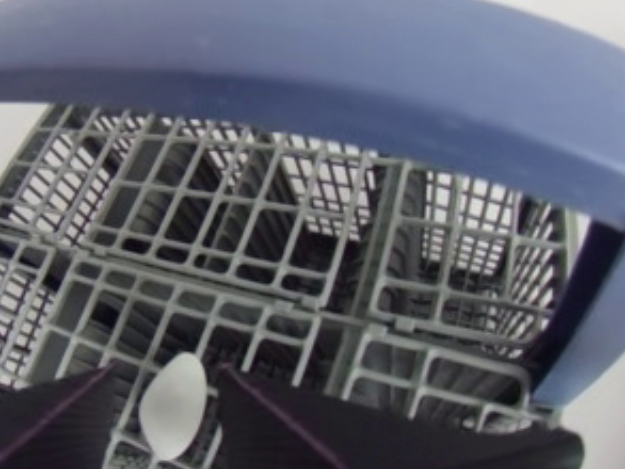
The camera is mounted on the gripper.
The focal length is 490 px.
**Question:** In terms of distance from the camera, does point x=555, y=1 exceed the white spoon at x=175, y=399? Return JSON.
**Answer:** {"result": true}

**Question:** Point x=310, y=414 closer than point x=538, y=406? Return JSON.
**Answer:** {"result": true}

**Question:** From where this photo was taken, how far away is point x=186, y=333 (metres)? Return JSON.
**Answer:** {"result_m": 0.141}

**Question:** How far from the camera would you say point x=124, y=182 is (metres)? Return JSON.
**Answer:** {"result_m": 0.164}

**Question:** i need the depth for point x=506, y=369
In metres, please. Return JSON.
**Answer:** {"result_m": 0.111}

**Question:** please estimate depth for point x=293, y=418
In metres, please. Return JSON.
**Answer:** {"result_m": 0.069}

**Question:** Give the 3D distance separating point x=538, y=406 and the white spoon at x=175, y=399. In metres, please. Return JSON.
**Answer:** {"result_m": 0.099}

